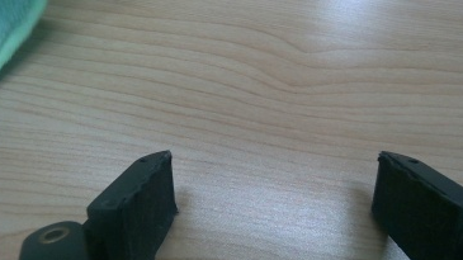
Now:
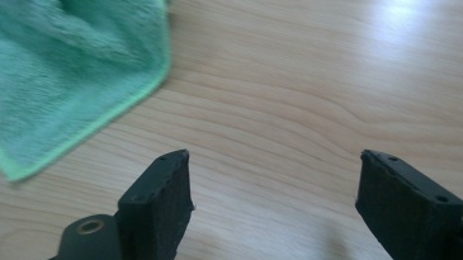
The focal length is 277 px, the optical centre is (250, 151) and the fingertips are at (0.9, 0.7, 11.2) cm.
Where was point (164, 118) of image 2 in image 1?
[78, 66]
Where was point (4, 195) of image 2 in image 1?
out of view
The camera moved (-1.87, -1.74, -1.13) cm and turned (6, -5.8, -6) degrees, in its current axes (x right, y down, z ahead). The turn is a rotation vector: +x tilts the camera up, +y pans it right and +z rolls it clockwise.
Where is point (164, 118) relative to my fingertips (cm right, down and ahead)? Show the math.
Match in image 1: (78, 66)
Lens distortion: small
Corrected for the turn = (78, 66) rotated by (-6, 5.8, 6) degrees = (126, 86)
Parallax in x = 126 - 164 = -38 px
Pixels from centre = 126 - 250 = -124 px
Depth = (focal length * move right - pixels from centre * move ahead) / parallax = (277 * (-1.87) - (-124) * (-1.13)) / (-38) = (-517.99 - 140.12) / (-38) = -658.11 / (-38) = 17.3 cm
Right of the camera = (x - centre x) * depth / focal length = (164 - 250) * 17.3 / 277 = -5.4 cm
Down from the camera = (y - centre y) * depth / focal length = (118 - 151) * 17.3 / 277 = -2.1 cm
Offset = (right, down, depth) - fingertips = (-5.4, -2.1, 17.3) - (0.9, 0.7, 11.2) = (-6.3, -2.8, 6.1) cm
Between the fingers? no
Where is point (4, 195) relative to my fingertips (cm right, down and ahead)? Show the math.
Match in image 1: out of view, so can't triangulate
Estimated depth ~ 13.6 cm
Right of the camera = (x - centre x) * depth / focal length = (4 - 250) * 13.6 / 277 = -12.1 cm
Down from the camera = (y - centre y) * depth / focal length = (195 - 151) * 13.6 / 277 = 2.2 cm
Offset = (right, down, depth) - fingertips = (-12.1, 2.2, 13.6) - (0.9, 0.7, 11.2) = (-13.0, 1.5, 2.4) cm
Between the fingers? no
